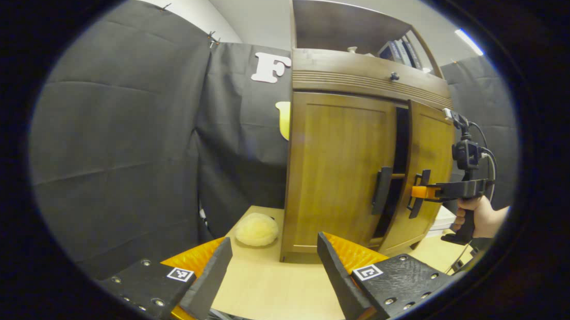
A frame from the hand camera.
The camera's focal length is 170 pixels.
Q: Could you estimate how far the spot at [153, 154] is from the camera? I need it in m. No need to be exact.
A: 0.61
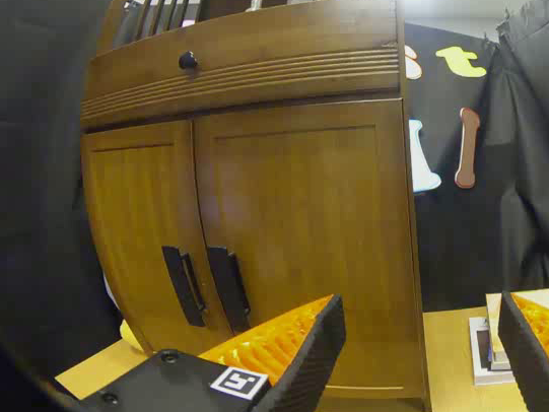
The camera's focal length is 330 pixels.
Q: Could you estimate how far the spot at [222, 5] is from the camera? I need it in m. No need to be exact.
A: 0.83
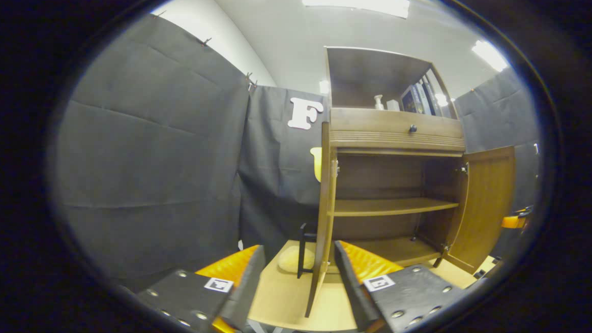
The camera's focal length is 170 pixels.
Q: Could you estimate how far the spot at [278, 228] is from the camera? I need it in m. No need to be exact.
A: 0.98
